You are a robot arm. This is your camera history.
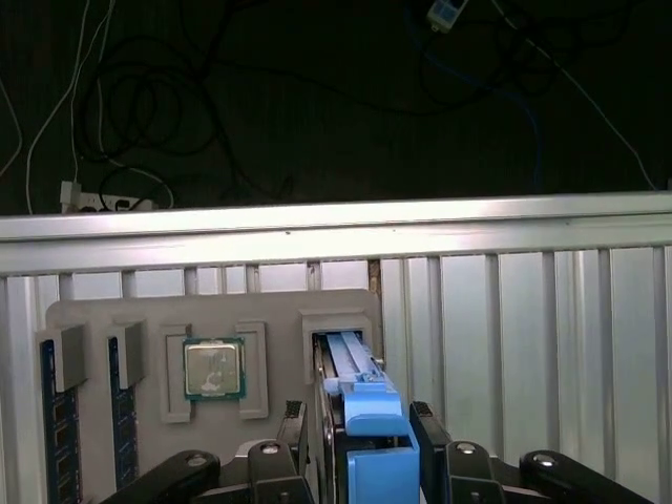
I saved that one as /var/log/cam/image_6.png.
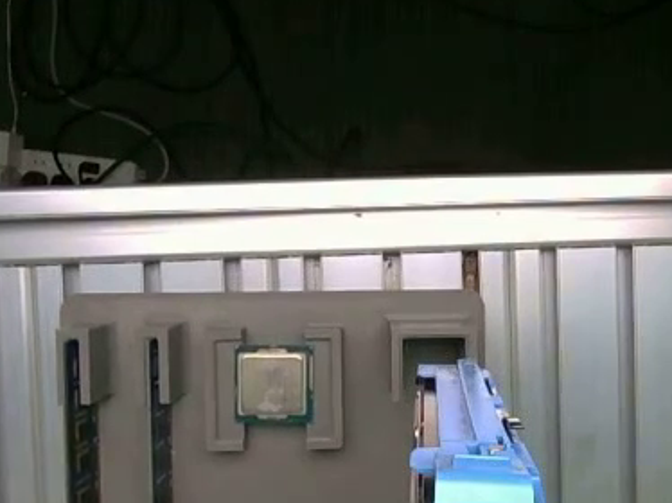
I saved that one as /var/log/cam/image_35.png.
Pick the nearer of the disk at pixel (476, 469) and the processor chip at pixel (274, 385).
The disk
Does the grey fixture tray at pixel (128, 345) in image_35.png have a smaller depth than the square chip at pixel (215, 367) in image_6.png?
No
